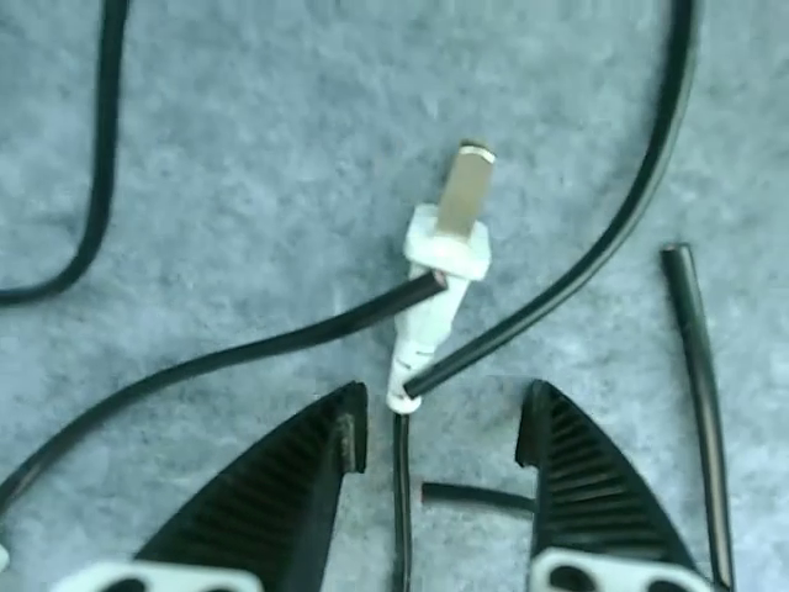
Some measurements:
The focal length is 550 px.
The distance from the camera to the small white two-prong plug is 11 cm.
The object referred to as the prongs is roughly 2 cm long.
